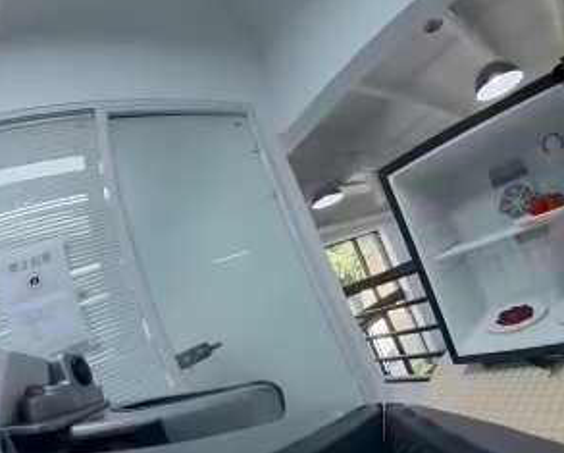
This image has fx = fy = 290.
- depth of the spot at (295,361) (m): 1.5
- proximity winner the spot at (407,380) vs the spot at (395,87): spot at (407,380)
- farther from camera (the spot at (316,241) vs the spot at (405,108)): spot at (405,108)
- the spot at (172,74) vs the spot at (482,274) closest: spot at (482,274)
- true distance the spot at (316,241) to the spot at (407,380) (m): 1.2
